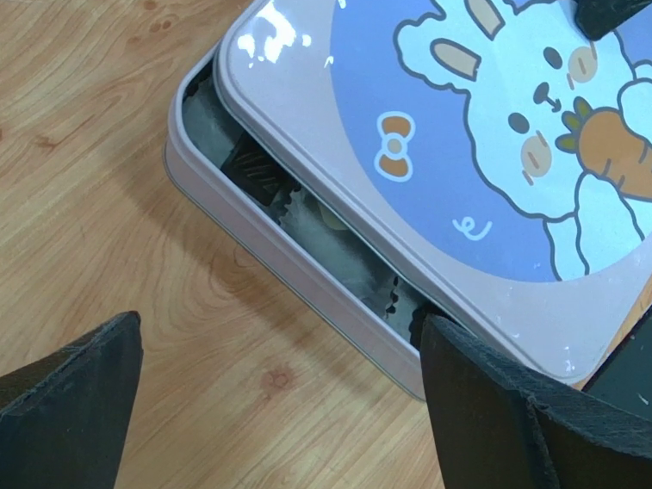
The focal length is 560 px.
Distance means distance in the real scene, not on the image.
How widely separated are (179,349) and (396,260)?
102 millimetres

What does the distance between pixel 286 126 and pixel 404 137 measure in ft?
0.144

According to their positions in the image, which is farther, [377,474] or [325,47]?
[377,474]

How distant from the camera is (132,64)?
24.3cm

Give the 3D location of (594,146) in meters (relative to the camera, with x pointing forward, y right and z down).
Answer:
(0.229, 0.105, -0.038)

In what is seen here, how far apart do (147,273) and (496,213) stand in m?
0.142

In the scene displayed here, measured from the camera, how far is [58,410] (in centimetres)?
8.9

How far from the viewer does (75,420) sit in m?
0.097

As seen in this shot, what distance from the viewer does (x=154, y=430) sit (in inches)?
8.91

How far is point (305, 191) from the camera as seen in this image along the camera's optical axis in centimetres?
22.9

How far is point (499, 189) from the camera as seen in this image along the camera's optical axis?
0.213m

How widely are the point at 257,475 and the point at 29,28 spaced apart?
0.708 ft

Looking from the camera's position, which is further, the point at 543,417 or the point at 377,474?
the point at 377,474

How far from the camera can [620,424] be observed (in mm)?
84

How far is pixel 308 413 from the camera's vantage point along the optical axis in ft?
0.816

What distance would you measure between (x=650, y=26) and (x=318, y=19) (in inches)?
5.85

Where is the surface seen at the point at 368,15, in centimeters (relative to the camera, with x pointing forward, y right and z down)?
(20.0, 1.4, -8.0)

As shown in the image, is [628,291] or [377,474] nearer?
[628,291]

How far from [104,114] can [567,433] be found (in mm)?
220

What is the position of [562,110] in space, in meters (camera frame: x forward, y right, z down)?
(0.226, 0.092, -0.052)

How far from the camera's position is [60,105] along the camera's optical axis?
0.757 feet

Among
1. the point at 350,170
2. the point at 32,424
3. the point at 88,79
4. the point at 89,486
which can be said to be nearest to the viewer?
the point at 32,424

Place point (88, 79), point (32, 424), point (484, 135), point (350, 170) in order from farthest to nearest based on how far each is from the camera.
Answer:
point (88, 79), point (484, 135), point (350, 170), point (32, 424)
